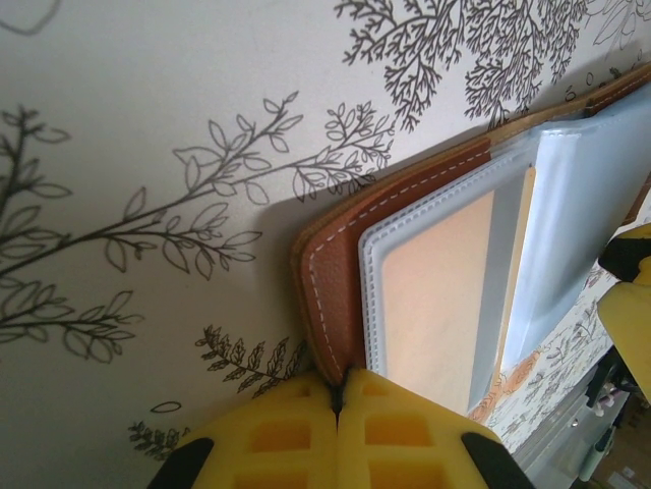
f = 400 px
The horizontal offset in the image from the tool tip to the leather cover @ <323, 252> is 0.3cm to the left.
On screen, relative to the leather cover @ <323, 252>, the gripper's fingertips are lower.
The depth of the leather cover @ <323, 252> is 6.7cm.
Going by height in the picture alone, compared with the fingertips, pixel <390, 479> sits lower.
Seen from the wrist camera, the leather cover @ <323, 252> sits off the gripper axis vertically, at 4.1cm up.
